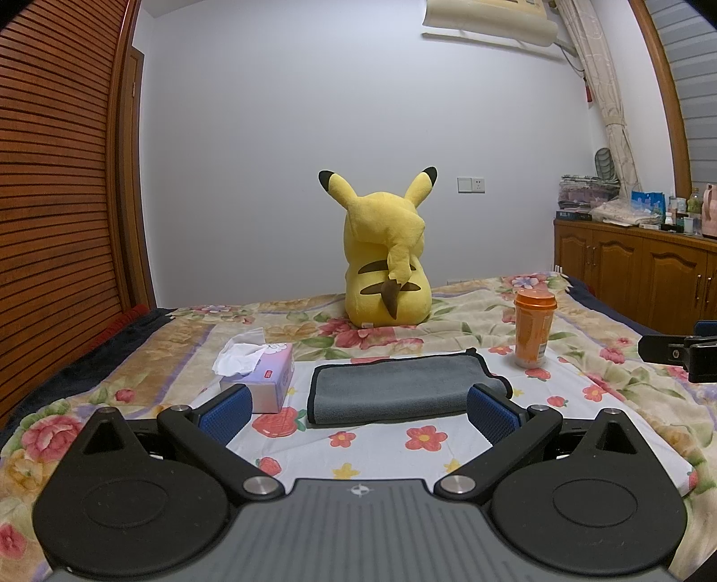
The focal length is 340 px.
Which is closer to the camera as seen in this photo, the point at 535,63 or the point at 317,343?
the point at 317,343

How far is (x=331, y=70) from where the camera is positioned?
155.5 centimetres

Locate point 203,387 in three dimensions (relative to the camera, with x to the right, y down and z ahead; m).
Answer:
(-0.303, 0.148, 0.576)

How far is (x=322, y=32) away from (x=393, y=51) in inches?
17.42

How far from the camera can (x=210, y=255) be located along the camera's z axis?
1809mm

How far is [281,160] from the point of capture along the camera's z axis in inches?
66.69

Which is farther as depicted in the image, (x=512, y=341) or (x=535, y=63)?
(x=535, y=63)

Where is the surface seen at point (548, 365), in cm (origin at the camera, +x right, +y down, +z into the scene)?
(35.8, 10.7, 56.7)

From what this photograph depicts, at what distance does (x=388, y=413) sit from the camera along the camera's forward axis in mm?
452

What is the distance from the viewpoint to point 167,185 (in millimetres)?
1662

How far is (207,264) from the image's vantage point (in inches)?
71.76

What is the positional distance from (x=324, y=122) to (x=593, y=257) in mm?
1690

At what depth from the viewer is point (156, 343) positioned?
73.5 centimetres

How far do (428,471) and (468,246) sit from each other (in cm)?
175.1

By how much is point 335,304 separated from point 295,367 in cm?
45.5

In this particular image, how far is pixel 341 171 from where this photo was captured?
1.740m

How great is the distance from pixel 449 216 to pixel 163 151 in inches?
70.14

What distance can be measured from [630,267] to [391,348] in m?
1.369

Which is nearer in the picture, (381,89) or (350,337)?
(350,337)

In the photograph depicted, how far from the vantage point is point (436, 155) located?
174.7 centimetres

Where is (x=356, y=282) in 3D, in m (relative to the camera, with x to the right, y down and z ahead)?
(-0.017, -0.073, 0.894)
